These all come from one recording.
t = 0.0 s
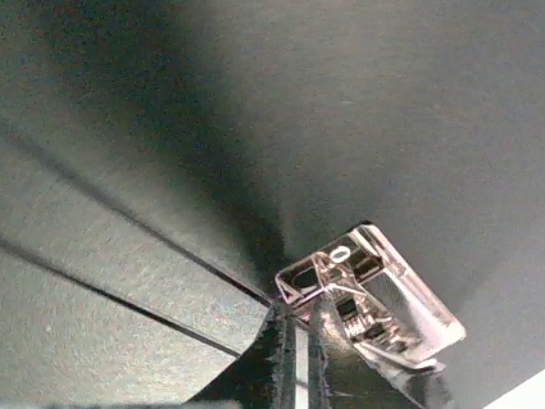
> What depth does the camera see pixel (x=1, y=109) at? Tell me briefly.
Pixel (x=1, y=109) sits about 8.8 cm away.
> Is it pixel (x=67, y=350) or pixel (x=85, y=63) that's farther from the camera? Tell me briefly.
Pixel (x=67, y=350).
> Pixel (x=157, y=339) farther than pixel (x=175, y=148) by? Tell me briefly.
About 4.0 cm.
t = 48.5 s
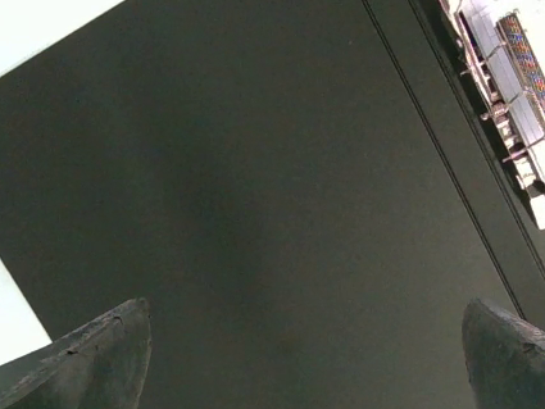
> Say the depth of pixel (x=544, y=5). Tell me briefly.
Depth: 26.6 cm.
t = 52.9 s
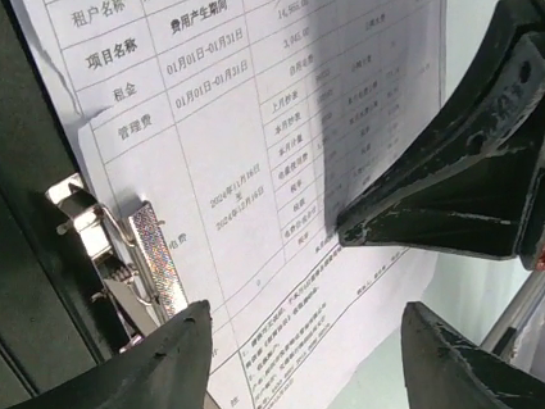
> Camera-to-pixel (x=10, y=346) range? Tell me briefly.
I'd say 15.0 cm.
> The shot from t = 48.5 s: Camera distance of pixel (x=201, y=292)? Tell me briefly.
It's about 30.1 cm away.
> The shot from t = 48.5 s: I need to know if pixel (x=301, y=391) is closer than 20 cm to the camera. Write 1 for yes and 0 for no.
0
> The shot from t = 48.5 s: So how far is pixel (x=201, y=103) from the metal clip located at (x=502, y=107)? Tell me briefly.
About 15.1 cm.
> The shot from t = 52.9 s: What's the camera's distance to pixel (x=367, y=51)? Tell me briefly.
24.1 cm.
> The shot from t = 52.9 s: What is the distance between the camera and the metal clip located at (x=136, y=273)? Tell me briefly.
Roughly 16.9 cm.
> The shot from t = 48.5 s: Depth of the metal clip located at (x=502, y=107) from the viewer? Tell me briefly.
The metal clip located at (x=502, y=107) sits about 27.0 cm away.
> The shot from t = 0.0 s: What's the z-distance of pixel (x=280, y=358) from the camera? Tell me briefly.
The depth is 9.8 cm.
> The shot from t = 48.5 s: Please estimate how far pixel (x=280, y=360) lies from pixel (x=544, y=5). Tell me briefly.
Straight line: 22.7 cm.
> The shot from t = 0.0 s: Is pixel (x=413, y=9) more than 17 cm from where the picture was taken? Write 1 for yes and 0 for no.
0
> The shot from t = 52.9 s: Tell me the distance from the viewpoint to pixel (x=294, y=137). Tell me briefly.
It's about 21.7 cm away.
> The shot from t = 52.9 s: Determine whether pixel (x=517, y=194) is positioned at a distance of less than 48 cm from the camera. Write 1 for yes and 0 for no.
1
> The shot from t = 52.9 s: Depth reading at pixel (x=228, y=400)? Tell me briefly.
23.0 cm, roughly.
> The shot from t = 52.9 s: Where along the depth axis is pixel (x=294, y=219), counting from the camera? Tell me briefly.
About 23.3 cm from the camera.
